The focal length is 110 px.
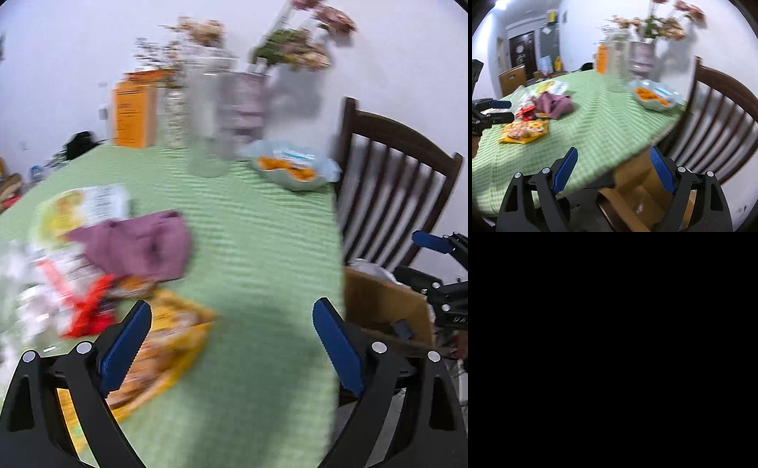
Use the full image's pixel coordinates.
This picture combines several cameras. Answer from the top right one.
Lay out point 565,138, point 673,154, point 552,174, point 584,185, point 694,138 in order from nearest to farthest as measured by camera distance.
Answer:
point 552,174
point 584,185
point 565,138
point 694,138
point 673,154

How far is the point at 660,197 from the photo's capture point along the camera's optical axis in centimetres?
32.8

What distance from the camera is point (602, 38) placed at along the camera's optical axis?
810 mm

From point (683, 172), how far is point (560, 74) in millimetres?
2542

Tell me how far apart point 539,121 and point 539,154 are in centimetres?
12.5

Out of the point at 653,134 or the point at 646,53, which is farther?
the point at 646,53

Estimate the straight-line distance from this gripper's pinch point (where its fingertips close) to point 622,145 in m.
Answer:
0.129

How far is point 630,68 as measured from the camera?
45.8cm

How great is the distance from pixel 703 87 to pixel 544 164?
2.077 feet

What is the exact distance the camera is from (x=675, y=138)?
16.58 inches

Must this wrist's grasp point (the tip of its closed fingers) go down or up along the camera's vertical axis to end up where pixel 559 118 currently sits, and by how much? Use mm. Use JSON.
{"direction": "up", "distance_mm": 37}

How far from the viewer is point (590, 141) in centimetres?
26.3

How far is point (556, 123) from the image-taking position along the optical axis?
310 millimetres

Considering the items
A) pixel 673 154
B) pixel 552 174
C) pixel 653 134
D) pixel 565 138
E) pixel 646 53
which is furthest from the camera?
pixel 673 154

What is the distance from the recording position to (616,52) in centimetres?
39.5

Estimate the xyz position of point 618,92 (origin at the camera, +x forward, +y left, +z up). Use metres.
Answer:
(0.485, -0.019, 0.115)

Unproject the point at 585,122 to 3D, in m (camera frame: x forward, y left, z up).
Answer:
(0.315, 0.087, -0.013)

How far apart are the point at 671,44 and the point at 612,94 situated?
1.310 ft

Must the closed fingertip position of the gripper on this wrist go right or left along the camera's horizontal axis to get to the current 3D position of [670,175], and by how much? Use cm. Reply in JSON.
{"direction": "right", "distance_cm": 4.0}

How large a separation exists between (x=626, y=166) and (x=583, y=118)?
189mm

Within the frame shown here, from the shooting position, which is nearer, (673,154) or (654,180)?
(654,180)

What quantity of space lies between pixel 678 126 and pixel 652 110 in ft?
0.467

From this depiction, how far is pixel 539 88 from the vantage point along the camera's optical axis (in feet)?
1.353

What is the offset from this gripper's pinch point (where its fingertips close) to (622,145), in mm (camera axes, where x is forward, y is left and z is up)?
(123, -16, -28)

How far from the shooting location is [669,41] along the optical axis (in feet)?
1.307

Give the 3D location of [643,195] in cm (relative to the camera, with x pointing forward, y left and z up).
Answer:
(38.2, -12.6, -33.7)

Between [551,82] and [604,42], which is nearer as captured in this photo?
[604,42]
